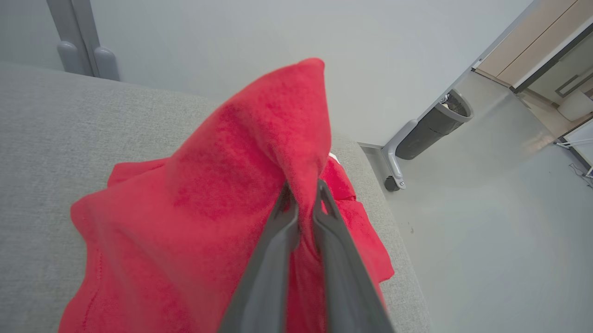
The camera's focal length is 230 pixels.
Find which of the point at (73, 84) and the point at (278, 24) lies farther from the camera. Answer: The point at (278, 24)
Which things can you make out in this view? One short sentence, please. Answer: A red cloth held by gripper fingers, a grey tabletop, a bin and a pale floor.
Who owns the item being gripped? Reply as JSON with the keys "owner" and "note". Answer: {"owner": null, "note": "can't tell from the photo"}
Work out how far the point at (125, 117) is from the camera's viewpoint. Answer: 261 mm
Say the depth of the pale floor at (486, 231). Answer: 1107 mm
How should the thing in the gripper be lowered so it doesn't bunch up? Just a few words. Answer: Slowly, letting it spread flat.
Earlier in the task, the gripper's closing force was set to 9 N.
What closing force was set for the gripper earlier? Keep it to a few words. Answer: It was 9 N.
